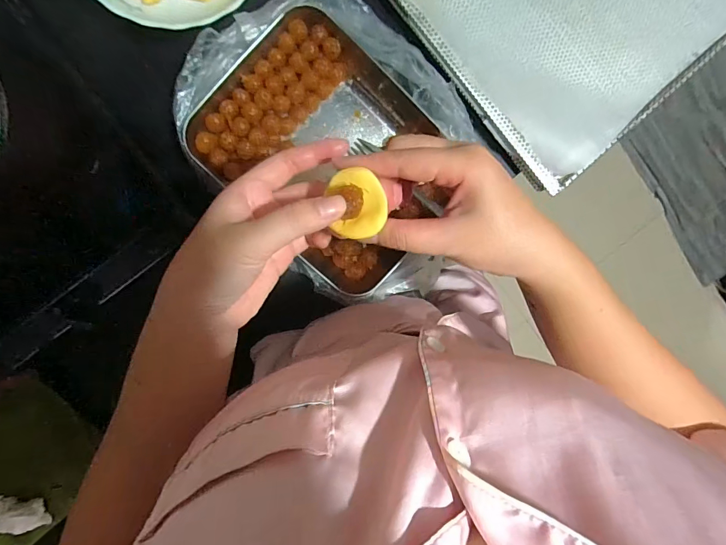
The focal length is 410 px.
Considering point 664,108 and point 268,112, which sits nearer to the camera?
point 268,112

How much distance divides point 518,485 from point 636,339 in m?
0.163

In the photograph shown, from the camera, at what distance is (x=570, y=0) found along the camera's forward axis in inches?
18.06

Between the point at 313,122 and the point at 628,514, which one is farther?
the point at 313,122

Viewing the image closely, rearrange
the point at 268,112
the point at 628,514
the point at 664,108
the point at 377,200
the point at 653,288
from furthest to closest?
the point at 653,288 → the point at 664,108 → the point at 268,112 → the point at 377,200 → the point at 628,514

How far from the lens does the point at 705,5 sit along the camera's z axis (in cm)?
47.0

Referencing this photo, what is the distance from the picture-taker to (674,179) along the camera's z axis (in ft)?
4.534

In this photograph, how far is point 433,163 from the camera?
0.239 metres

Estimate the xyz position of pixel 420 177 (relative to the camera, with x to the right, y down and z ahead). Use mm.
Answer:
(34, -56, 245)

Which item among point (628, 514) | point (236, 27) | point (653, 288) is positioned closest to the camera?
point (628, 514)

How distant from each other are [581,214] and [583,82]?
1.248 metres

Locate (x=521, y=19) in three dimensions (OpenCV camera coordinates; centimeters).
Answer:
(17.5, -28.0, 45.6)

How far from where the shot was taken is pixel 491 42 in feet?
1.486

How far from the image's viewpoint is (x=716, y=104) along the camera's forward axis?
4.460 ft

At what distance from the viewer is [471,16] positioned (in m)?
0.449

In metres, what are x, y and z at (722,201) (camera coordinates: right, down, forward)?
(1.220, -0.241, 1.399)

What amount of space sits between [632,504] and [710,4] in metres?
0.580

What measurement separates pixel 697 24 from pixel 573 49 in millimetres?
150

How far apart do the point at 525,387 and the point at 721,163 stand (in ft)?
5.560

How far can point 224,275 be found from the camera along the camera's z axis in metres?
0.234

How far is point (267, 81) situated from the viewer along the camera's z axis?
0.421m

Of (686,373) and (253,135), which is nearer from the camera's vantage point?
(686,373)

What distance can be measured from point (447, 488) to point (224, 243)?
16.7cm
